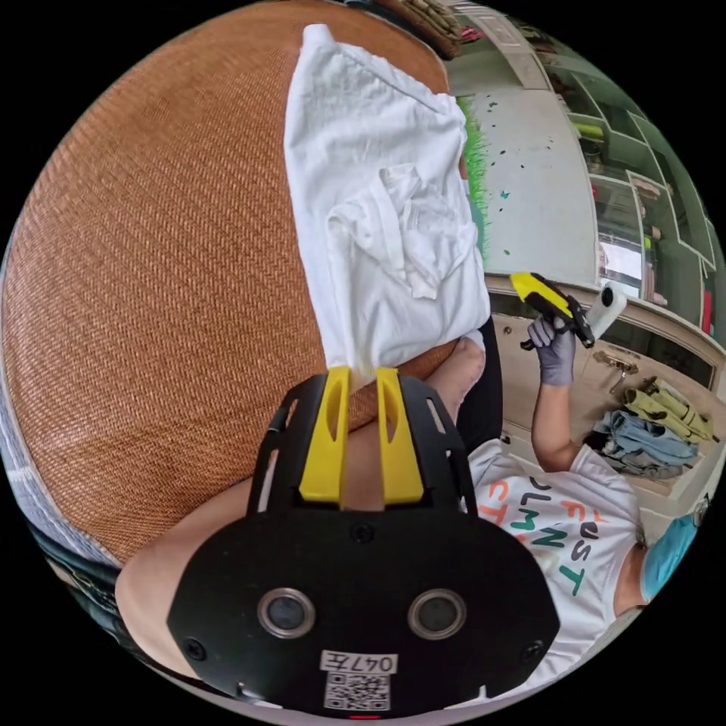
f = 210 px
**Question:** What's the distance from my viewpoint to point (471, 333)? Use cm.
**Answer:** Roughly 53.1 centimeters from the viewpoint.

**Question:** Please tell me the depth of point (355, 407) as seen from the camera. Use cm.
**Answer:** 35.2 centimeters from the camera.

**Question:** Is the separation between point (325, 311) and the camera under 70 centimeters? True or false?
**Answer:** true

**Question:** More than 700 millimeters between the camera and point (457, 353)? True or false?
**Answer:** false

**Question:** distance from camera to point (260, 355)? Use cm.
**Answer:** Close to 23.7 centimeters.

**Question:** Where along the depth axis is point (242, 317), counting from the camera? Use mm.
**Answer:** It's 212 millimeters away.

